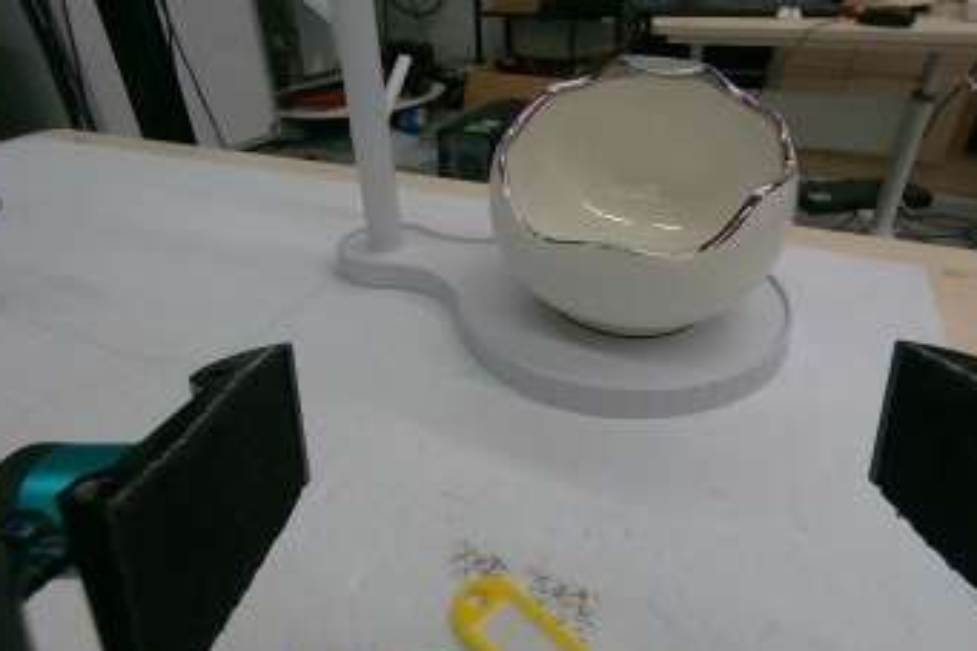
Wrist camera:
Operator: Determine whether the white eggshell bowl at pixel (646, 162) is narrower than 20 centimeters. Write 1 for yes and 0 for no.
Robot: 1
Operator: i need the depth for the white eggshell bowl at pixel (646, 162)
Robot: 32.3 centimeters
